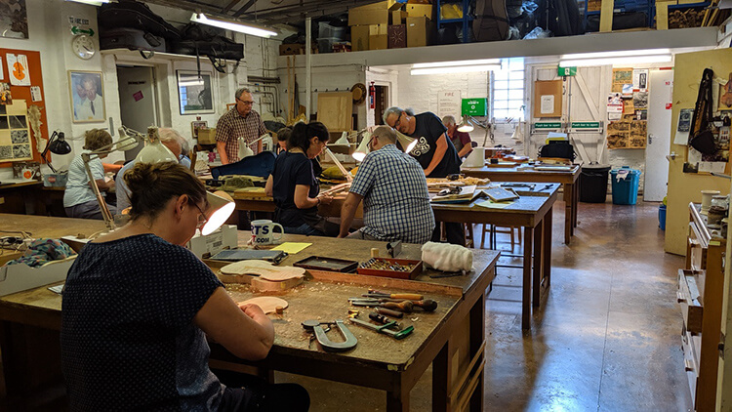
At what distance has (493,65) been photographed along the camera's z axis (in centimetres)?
982

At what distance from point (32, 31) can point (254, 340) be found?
261 inches

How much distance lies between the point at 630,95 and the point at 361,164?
334 inches

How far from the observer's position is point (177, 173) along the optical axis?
6.26 ft

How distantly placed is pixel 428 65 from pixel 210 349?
339 inches

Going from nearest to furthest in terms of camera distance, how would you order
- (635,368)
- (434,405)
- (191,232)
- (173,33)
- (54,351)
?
(191,232) < (434,405) < (54,351) < (635,368) < (173,33)

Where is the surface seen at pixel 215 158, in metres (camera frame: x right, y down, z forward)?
(-2.30, -0.72, 8.93)

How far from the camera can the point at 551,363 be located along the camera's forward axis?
3.82 metres

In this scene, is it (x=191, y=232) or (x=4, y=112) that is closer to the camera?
(x=191, y=232)

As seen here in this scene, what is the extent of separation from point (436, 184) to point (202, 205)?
3601 mm

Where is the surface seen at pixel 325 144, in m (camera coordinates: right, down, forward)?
(-0.32, -0.48, 4.58)

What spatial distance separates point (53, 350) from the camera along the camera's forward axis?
116 inches

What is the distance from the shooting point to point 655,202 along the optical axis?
1026 cm

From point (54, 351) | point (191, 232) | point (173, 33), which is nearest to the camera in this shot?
point (191, 232)

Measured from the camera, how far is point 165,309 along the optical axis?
1.64m

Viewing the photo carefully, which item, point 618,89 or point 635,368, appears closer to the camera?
point 635,368

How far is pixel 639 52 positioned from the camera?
871 centimetres

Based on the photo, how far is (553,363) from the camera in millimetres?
3814

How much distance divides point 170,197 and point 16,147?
597 cm

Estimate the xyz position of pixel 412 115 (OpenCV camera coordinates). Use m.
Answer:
(0.50, -0.97, 6.30)

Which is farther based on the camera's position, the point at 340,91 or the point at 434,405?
the point at 340,91

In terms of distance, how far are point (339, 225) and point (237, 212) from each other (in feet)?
4.98

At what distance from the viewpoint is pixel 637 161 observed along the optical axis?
35.8ft
